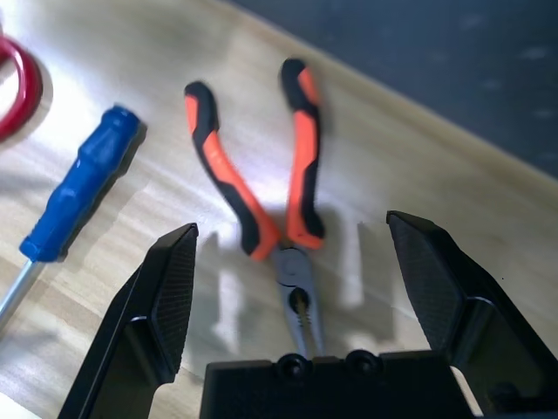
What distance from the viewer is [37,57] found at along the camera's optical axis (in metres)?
0.198

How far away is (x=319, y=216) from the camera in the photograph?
189 mm

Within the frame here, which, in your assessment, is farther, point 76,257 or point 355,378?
point 76,257

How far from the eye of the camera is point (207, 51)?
0.666 ft

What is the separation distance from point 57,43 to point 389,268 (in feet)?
0.757

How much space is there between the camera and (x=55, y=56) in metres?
0.199

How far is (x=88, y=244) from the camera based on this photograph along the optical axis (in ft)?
0.612

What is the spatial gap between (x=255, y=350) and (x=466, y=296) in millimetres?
127

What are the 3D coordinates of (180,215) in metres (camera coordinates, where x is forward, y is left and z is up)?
(0.189, 0.051, -0.003)

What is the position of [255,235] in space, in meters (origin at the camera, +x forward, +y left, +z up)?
(0.179, 0.010, -0.014)

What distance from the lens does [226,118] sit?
7.76 inches

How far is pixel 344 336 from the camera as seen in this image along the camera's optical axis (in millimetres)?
182

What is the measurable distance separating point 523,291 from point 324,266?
11.2 centimetres

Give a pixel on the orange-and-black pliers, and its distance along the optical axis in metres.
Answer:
(247,202), 0.180 metres

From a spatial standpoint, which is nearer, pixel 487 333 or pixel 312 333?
pixel 487 333

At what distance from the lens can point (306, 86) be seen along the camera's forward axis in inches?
7.07

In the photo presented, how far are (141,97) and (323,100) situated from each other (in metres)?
0.106
